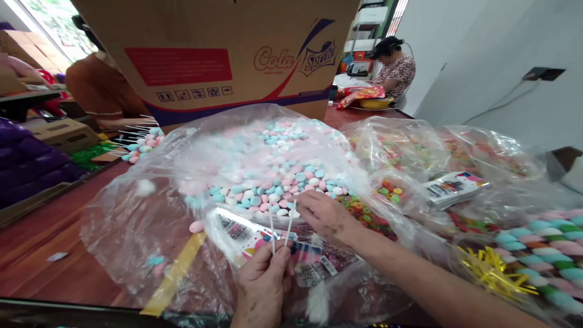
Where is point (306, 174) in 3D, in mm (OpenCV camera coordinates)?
(36, 32, 400)

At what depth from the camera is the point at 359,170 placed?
0.415 meters

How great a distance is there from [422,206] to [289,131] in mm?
415

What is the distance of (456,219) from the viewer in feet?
1.183

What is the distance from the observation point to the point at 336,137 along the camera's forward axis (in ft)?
1.777

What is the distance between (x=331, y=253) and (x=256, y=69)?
2.083 ft

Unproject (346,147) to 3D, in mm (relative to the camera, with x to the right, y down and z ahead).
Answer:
(169, -67, 504)

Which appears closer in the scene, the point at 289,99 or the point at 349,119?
the point at 289,99

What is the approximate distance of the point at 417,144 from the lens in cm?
45.8

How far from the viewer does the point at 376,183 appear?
0.352m

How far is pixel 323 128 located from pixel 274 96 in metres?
0.238

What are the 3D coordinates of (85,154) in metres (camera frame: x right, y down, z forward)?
(-1.763, -0.114, 1.362)

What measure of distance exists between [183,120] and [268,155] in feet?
0.963

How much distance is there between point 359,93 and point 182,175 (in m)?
1.141

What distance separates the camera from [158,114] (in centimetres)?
43.4

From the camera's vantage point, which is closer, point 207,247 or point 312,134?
point 207,247

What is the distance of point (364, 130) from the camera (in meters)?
0.436

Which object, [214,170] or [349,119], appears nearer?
[214,170]

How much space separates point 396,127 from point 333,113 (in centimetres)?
59.3

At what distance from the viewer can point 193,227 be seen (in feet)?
1.066

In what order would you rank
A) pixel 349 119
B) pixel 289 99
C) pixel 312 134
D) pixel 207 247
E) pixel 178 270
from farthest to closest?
1. pixel 349 119
2. pixel 289 99
3. pixel 312 134
4. pixel 207 247
5. pixel 178 270

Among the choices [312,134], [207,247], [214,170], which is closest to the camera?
[207,247]

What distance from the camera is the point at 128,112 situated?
2.491 ft
